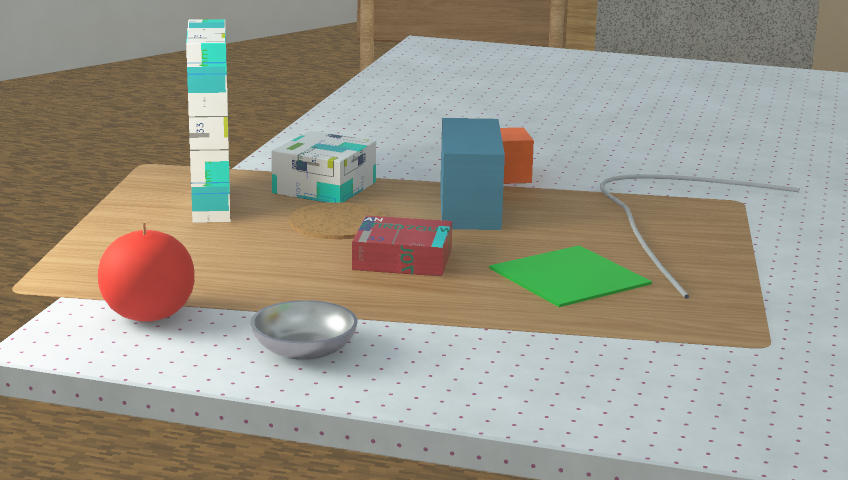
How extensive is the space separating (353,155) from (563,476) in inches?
22.18

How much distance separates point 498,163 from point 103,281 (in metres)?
0.415

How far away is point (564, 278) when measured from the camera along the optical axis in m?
1.358

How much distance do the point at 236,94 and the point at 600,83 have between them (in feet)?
9.387

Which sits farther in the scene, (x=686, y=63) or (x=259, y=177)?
(x=686, y=63)

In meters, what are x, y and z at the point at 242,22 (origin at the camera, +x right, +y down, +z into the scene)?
(-0.646, -0.774, 5.409)

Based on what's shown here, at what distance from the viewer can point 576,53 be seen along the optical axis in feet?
7.143

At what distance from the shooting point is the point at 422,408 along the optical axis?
1.121m

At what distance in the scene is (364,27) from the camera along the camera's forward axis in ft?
9.998

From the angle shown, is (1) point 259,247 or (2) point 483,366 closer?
(2) point 483,366

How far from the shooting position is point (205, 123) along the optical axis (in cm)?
144.7

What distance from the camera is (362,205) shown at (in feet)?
5.015

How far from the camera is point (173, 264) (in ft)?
4.030

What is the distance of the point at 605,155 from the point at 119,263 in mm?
681

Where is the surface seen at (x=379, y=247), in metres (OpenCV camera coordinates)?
(-0.040, 0.007, 1.362)

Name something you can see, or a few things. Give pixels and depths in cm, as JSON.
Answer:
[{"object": "coaster", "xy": [331, 219], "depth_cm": 148.8}]

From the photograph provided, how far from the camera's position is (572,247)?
143.2 cm

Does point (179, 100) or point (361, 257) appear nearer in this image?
point (361, 257)
